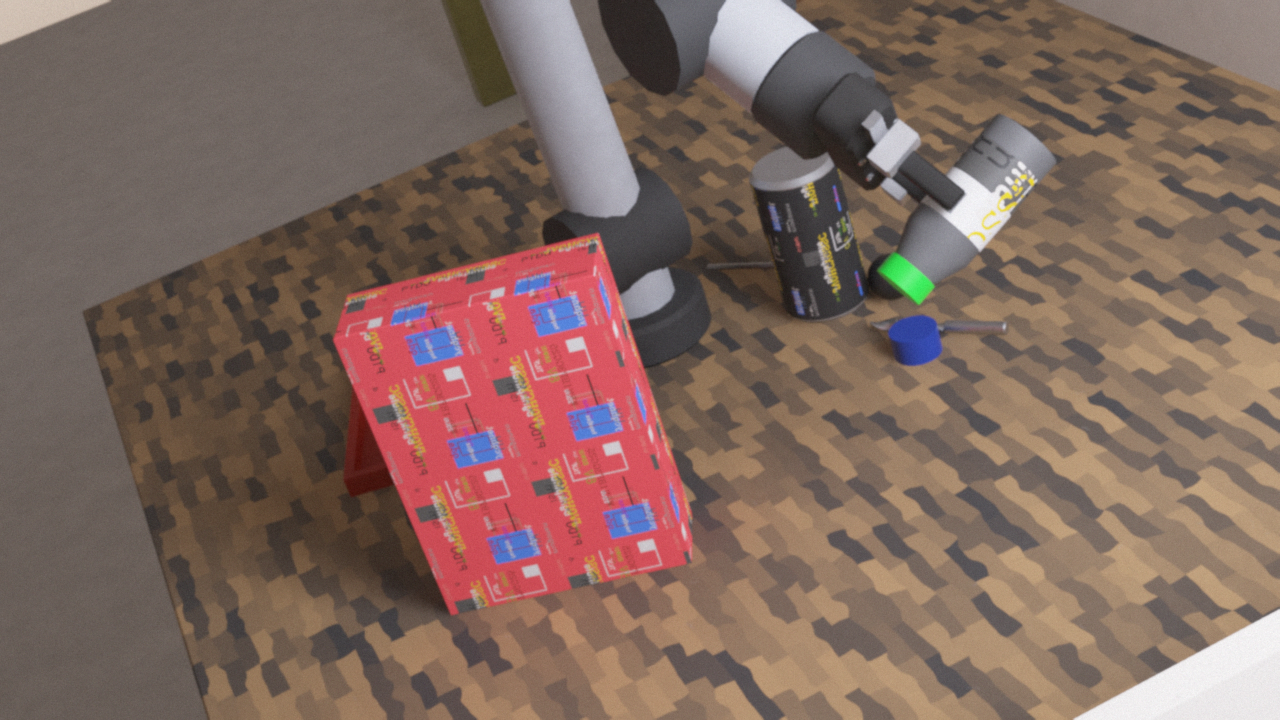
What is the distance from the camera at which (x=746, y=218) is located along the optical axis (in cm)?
159.5

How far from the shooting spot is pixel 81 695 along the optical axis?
8.287 ft

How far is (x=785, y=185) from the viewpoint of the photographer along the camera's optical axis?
53.27 inches

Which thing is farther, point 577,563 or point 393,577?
point 393,577

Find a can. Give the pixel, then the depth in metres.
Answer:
(809, 235), 1.371 metres

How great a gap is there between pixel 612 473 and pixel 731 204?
0.509m

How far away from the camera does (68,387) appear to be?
3353mm

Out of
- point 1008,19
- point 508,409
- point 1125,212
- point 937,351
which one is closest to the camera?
point 508,409

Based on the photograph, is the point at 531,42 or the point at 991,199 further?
the point at 531,42

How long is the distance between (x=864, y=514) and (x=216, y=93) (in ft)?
11.772

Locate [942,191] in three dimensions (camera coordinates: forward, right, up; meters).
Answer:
(1.002, 0.162, 0.090)

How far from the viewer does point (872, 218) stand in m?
1.531

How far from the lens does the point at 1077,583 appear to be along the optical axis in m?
1.085

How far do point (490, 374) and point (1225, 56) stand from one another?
0.774 m

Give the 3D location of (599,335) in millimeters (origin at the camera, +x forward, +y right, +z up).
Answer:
(1118, -24, 15)

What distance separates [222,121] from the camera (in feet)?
14.196

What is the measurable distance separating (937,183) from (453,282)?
1.016 feet

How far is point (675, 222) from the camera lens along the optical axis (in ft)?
4.609
